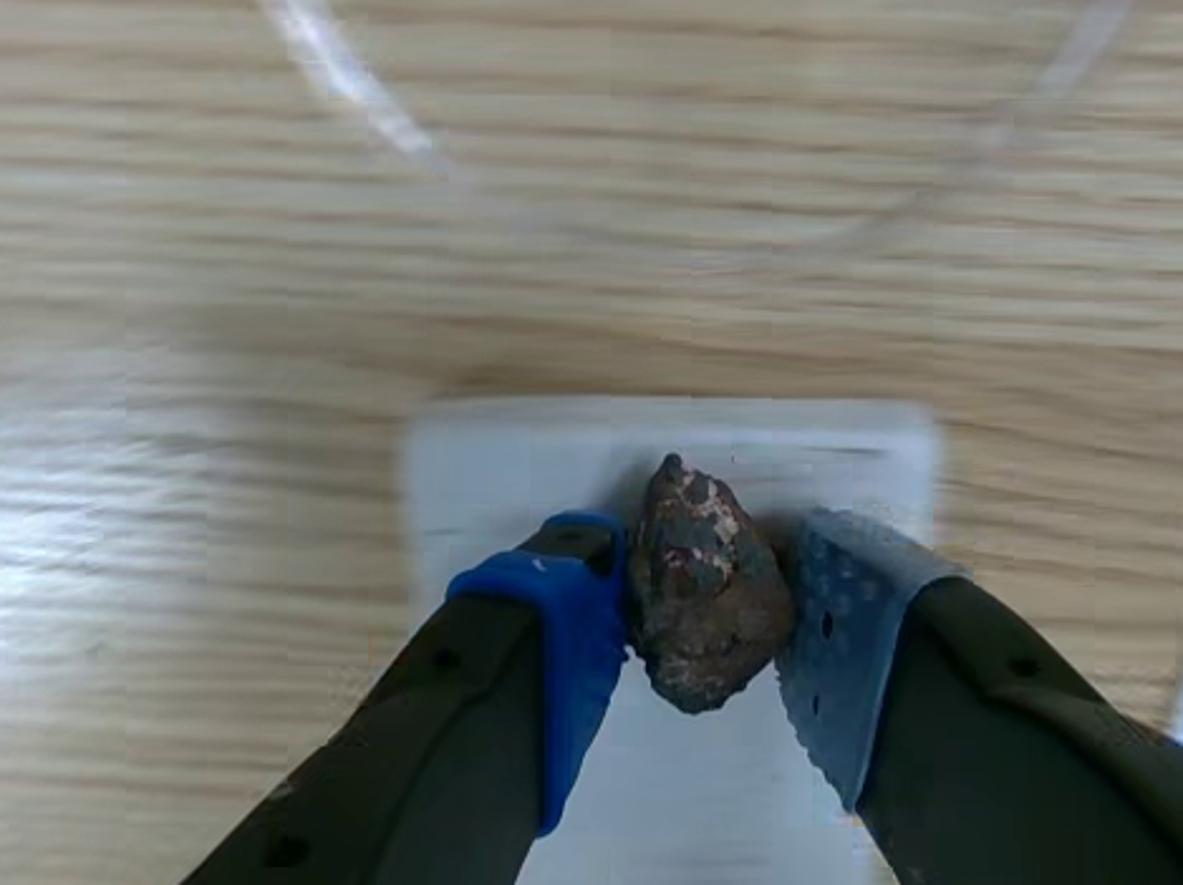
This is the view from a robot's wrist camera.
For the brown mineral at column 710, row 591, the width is 2.0cm.
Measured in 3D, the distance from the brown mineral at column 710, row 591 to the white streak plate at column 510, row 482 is 2.9cm.
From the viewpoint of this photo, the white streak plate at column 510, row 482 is 11.2cm away.
